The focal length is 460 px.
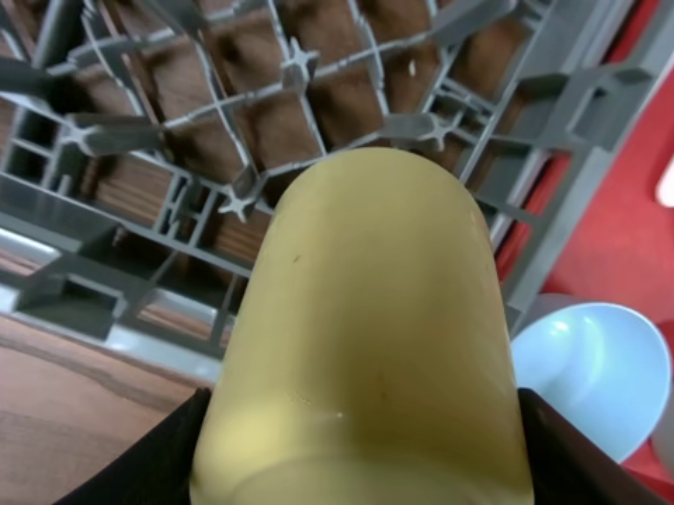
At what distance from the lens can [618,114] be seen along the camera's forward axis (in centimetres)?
15.6

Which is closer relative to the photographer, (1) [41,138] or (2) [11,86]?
(2) [11,86]

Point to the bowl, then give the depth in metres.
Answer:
[586,371], 0.290 metres

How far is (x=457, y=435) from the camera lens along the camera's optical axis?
2.55 inches

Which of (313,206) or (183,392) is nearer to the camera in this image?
(313,206)

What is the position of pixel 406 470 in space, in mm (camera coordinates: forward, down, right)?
(62, 30, 10)

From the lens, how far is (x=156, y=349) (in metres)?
0.157

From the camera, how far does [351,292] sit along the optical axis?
7.9 centimetres

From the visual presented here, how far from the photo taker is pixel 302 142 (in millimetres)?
234

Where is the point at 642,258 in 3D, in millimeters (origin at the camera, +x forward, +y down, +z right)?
(277, 4, 196)

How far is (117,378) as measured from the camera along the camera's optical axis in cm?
27.0

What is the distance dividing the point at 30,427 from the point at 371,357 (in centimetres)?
28.7

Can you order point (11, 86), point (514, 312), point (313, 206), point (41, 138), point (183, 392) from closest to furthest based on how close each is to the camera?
point (313, 206) → point (514, 312) → point (11, 86) → point (41, 138) → point (183, 392)

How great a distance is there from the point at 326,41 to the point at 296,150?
55 millimetres

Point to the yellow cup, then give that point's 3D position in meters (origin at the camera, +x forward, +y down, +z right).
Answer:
[368,309], at (0.076, 0.010, 0.005)

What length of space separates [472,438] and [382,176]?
6.0cm

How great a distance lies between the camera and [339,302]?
78mm

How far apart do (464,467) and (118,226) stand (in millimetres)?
205

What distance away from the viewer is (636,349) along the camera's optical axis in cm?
25.8
